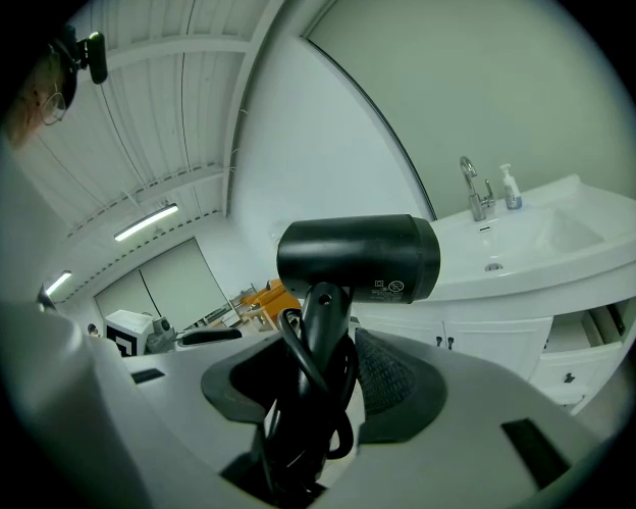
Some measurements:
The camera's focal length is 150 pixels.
> Is it the spot at (251, 241) or the spot at (310, 192) that's closer to the camera?
a: the spot at (251, 241) b: the spot at (310, 192)
b
> What distance separates the hair dryer at (357, 258) from the camera?
a: 0.1 metres b: 0.2 metres c: 0.4 metres
a
> How much distance lies between the hair dryer at (357, 258) and the spot at (370, 163), point to point?
a: 4.4 metres b: 1.5 metres c: 0.9 metres d: 2.5 metres
c
> From where this photo was taken, how far away is the spot at (370, 163)?
a: 1.2 metres b: 0.7 metres c: 1.8 metres d: 0.5 metres
b
> Camera distance of the spot at (214, 125)?
a: 0.4 metres b: 0.7 metres c: 1.4 metres d: 0.2 metres
c
> how far is it the spot at (413, 210) to the spot at (214, 168)
a: 4.2 metres b: 5.9 metres c: 2.9 metres d: 8.5 metres
c
> Is it the case that the spot at (214, 168) lies farther from the camera than the spot at (413, 210)?
a: No b: Yes
b
> Looking at this photo, what's the depth of the spot at (182, 196)?
a: 2.4 metres b: 1.6 metres c: 5.5 metres d: 3.6 metres
a
